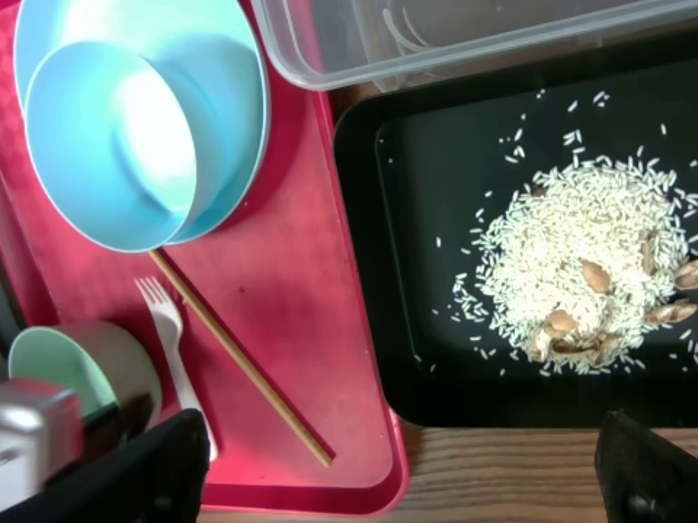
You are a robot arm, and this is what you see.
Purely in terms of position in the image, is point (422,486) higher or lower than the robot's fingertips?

lower

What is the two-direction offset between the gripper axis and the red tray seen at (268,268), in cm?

left 9.1 centimetres / down 6.6 centimetres

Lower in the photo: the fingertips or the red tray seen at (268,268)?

the fingertips

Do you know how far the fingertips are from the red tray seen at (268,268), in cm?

~24.1 centimetres

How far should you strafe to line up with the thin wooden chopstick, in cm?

left 10.8 centimetres

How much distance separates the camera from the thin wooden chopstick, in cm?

~34.5 centimetres

